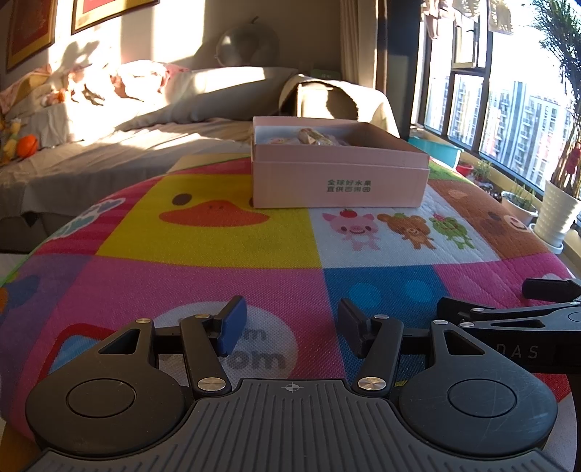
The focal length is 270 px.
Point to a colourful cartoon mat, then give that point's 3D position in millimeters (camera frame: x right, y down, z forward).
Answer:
(203, 254), at (-70, 12, 210)

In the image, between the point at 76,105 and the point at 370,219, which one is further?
the point at 76,105

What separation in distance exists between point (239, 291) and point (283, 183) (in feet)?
0.417

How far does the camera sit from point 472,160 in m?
2.307

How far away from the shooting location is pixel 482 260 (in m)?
0.218

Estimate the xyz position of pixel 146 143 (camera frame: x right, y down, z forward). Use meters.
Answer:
(-0.522, -0.344, 0.834)

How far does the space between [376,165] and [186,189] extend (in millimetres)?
223

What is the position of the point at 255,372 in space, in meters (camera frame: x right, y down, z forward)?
(-0.018, 0.067, 0.126)

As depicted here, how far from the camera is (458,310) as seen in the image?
0.466 ft

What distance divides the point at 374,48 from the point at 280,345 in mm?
1125

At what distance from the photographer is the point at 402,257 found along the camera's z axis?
0.218m

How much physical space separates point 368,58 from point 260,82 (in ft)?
1.688

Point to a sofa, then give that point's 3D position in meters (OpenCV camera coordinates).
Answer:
(145, 109), at (-0.748, -0.668, 1.135)

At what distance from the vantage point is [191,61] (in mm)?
1216

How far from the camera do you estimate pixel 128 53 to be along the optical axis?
1141 mm

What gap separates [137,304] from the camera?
15.7cm

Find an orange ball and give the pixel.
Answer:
[28,145]

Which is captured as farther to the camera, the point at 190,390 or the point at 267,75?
the point at 267,75

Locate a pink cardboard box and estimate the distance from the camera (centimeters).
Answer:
(340, 182), 27.1 centimeters

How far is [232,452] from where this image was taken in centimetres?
4.0

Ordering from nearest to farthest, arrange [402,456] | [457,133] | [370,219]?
[402,456] → [370,219] → [457,133]
